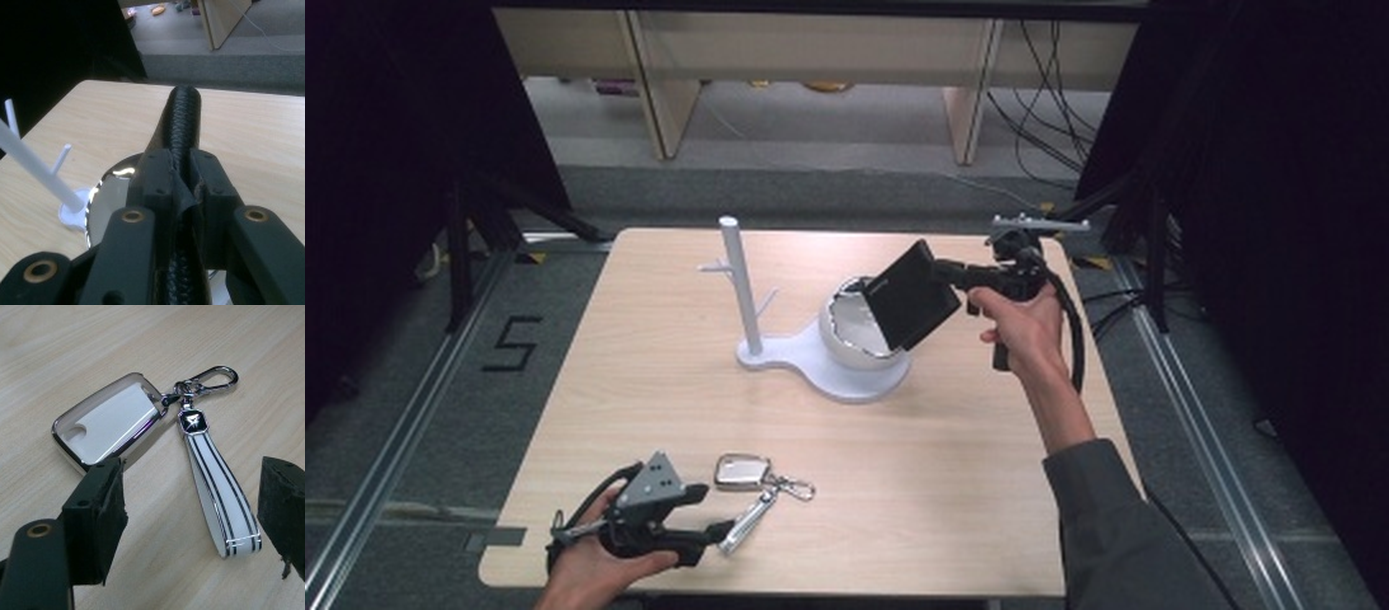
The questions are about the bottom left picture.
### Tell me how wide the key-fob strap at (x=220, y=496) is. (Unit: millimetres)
20

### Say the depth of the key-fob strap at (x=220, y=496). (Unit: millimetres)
132

